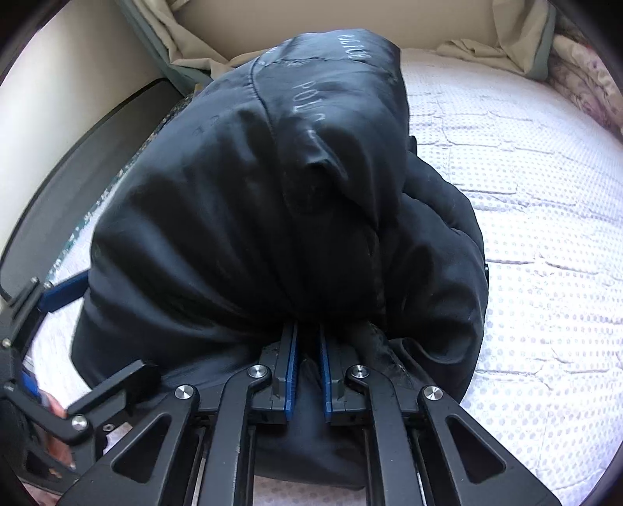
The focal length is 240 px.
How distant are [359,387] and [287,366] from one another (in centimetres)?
2.8

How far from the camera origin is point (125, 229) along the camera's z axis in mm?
103

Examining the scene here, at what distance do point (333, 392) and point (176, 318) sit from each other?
3.31 inches

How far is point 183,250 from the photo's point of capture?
0.105 m

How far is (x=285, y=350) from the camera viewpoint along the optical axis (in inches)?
3.63

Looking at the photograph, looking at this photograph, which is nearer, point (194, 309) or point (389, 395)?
point (389, 395)

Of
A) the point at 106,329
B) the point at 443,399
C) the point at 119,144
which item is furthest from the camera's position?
the point at 119,144

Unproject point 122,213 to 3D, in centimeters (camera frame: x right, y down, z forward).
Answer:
(-10.7, -3.0, 10.6)

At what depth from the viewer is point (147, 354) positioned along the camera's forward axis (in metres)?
0.102

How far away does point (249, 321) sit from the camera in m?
0.108

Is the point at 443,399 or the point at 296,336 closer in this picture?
the point at 443,399

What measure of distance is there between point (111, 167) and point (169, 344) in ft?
3.082

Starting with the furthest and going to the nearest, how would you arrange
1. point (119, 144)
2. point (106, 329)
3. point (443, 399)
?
point (119, 144), point (106, 329), point (443, 399)

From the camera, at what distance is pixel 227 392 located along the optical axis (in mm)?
68

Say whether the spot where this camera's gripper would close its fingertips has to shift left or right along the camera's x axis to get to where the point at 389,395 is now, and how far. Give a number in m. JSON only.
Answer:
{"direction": "right", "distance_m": 0.025}

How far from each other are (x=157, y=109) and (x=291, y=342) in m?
1.170

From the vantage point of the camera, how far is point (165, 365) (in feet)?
0.334

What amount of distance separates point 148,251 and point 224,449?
0.100 metres

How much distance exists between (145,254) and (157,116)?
1.079 m

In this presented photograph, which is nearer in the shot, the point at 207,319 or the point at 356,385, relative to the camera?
the point at 356,385

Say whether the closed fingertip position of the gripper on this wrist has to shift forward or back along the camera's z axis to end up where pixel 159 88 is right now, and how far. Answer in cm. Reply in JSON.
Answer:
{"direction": "forward", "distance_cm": 57.6}

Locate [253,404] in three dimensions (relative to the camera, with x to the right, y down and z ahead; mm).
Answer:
(-18, 45, 68)

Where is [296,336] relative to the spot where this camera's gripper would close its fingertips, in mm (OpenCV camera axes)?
(-6, -6, -28)

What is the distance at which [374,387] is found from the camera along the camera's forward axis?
70 mm

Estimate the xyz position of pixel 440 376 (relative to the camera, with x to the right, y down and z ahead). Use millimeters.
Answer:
(55, 46, 82)

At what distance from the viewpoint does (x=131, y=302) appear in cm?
10.5

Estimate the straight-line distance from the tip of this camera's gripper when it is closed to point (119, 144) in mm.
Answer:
1022
